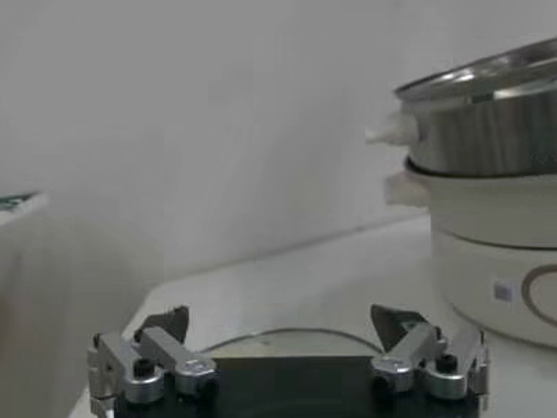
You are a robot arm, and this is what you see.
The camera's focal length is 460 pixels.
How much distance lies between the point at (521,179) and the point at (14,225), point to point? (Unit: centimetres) About 77.6 cm.
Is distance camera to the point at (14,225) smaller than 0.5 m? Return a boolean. False
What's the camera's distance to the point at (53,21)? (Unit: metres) About 0.690 m.
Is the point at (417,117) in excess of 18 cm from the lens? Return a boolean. True
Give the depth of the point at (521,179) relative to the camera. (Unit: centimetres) About 32.3 cm.
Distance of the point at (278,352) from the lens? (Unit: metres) About 0.469 m.
